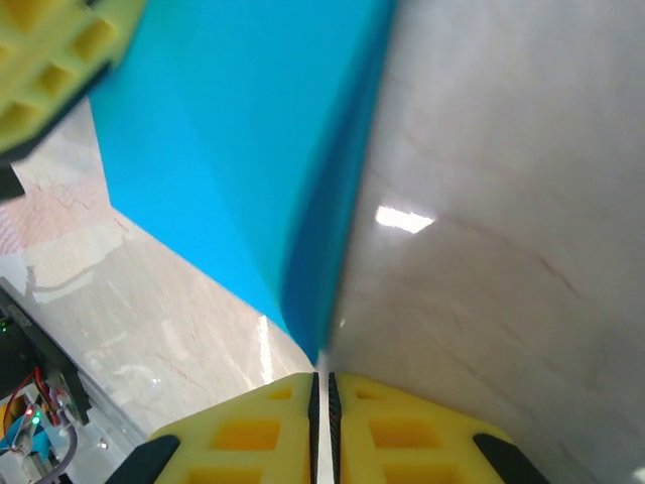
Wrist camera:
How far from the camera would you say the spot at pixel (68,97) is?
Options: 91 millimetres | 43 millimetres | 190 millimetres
91 millimetres
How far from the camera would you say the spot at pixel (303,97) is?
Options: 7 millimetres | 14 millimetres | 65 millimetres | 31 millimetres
65 millimetres
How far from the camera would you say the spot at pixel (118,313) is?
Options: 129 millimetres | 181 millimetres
181 millimetres
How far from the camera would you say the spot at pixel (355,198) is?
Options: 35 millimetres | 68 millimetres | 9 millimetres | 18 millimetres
68 millimetres
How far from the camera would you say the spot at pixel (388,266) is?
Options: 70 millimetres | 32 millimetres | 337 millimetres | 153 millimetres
70 millimetres
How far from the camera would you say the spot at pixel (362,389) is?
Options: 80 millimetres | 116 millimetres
80 millimetres
